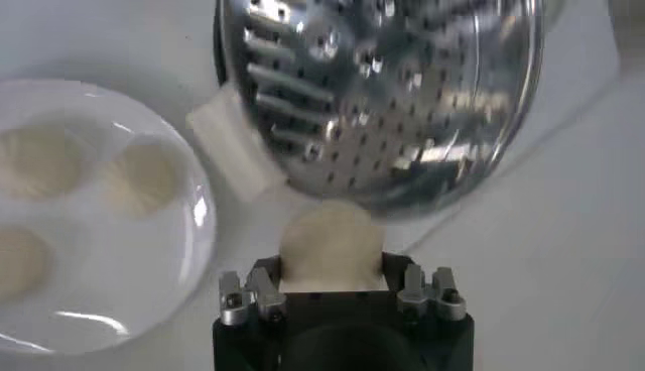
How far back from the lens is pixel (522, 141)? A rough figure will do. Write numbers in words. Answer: Sixty-two centimetres.
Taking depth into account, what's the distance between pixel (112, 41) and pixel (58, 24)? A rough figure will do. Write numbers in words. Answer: Five centimetres.
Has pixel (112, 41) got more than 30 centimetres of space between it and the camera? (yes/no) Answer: Yes.
